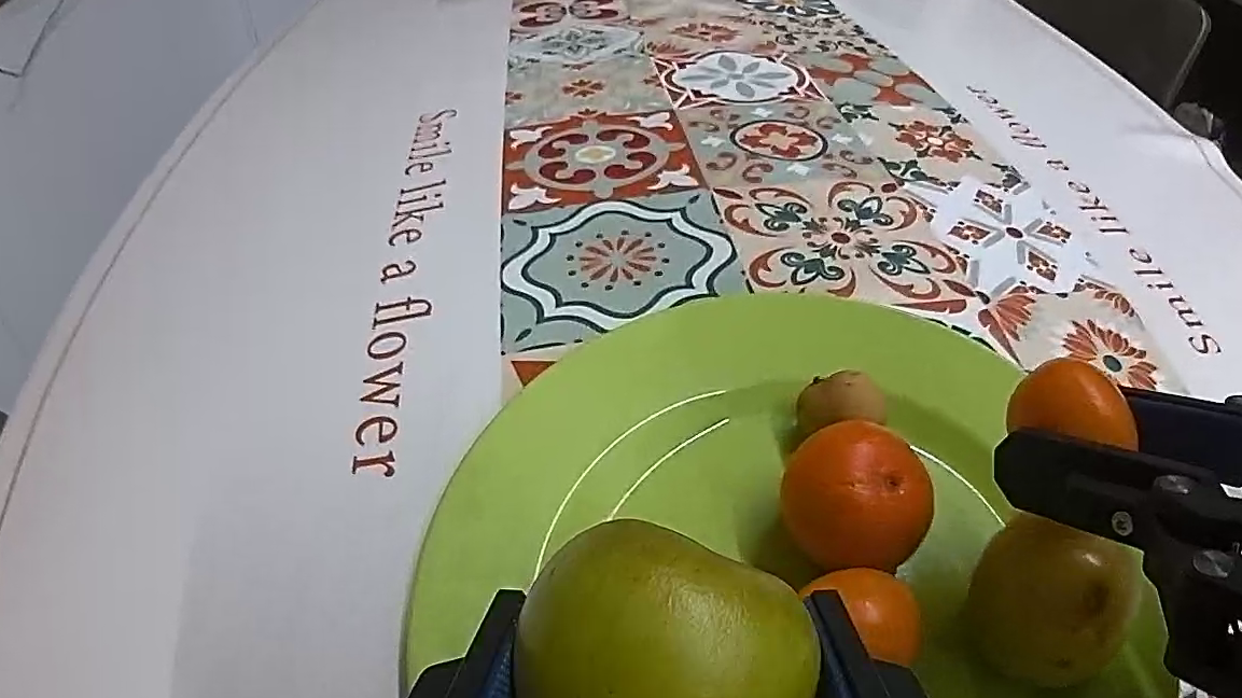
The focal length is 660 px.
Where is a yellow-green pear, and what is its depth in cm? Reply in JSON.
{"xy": [1051, 600], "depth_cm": 13.0}
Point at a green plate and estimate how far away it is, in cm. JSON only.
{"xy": [567, 460], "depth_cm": 19.0}
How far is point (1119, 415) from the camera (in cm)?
12.5
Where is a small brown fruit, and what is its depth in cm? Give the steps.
Pixel: (841, 401)
Edge pixels: (795, 409), (883, 394)
Size in the image = sqrt((883 - 795)**2 + (409 - 394)**2) = 89 px
True size ~ 2.7 cm
Depth = focal length * true size / size in the image = 660 * 2.7 / 89 = 20.0 cm
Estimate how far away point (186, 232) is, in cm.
30.6
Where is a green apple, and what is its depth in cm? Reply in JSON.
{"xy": [664, 665], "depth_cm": 8.5}
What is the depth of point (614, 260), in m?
0.27
